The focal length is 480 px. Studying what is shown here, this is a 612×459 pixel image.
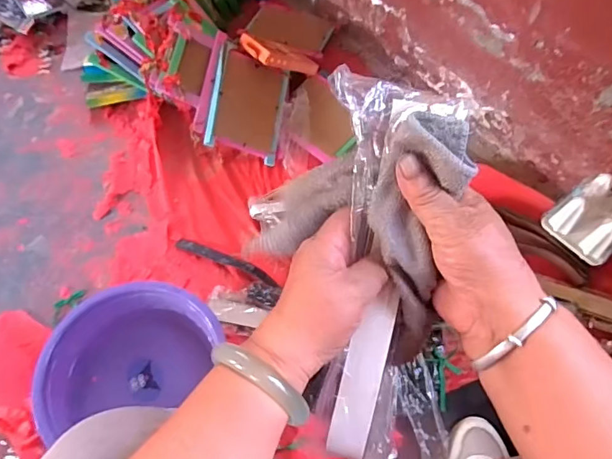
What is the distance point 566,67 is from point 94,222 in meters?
0.93

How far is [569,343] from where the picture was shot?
271 mm

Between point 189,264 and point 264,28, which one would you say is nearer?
point 189,264

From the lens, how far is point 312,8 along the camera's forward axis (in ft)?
4.23

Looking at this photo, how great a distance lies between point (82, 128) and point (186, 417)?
1.01m

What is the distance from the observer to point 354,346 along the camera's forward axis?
0.34 meters

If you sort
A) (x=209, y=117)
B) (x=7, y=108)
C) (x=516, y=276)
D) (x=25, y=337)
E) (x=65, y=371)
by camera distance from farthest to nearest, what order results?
(x=7, y=108) → (x=209, y=117) → (x=25, y=337) → (x=65, y=371) → (x=516, y=276)

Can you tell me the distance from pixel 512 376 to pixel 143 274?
76.1cm

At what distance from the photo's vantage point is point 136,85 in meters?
1.10

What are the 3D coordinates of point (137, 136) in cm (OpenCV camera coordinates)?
(-38.4, -20.9, 108.6)

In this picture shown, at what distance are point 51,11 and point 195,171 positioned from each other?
0.68 metres

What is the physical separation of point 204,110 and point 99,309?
1.451 feet

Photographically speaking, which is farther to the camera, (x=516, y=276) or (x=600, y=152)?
(x=600, y=152)

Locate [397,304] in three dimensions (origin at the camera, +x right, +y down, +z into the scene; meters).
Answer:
(0.063, 0.052, 0.331)

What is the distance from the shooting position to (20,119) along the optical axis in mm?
1131

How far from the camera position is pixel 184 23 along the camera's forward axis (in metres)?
0.99

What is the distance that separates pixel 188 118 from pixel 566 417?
2.902 ft

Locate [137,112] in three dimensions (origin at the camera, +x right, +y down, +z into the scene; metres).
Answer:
(-0.395, -0.272, 1.118)

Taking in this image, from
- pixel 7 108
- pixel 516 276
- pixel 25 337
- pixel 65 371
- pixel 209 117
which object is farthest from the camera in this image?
pixel 7 108

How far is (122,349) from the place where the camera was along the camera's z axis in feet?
2.64

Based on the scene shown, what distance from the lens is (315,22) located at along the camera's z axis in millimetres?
1257

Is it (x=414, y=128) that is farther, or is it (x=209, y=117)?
(x=209, y=117)

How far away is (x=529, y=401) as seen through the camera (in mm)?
278
